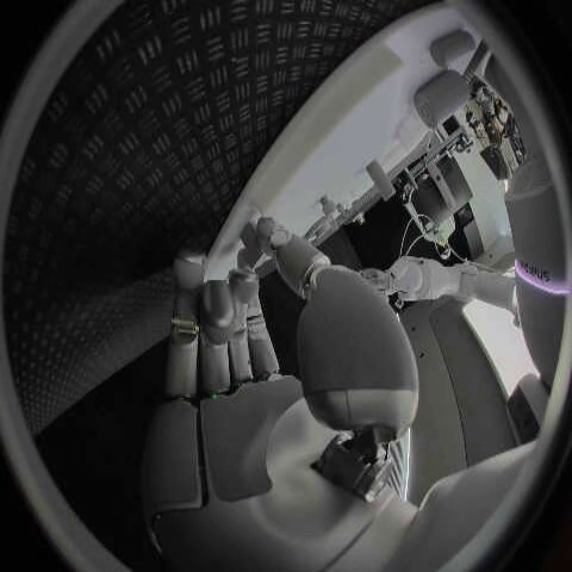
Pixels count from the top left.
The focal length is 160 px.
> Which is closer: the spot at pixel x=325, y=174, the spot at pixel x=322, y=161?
the spot at pixel x=322, y=161
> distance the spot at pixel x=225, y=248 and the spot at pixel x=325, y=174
9.3cm
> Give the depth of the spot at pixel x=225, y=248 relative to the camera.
13.1cm
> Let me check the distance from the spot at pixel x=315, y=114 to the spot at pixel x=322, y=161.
2.6cm
